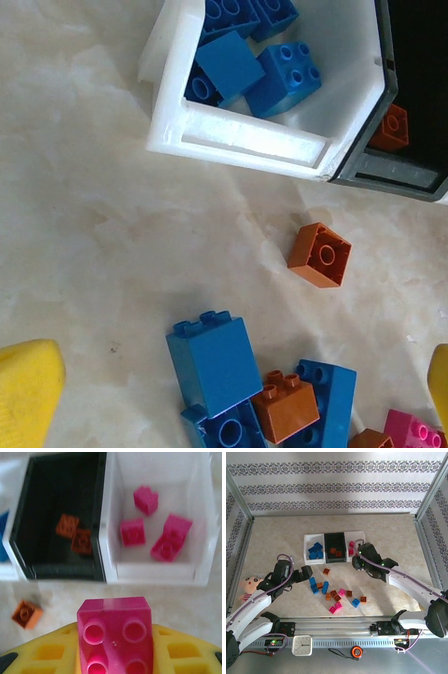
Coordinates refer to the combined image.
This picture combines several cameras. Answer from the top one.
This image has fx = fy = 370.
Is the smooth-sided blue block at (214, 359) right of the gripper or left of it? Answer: Left.
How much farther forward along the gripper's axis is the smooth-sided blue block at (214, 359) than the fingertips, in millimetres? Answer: 61 millimetres.
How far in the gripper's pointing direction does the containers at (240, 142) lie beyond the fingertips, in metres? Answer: 0.131 metres.
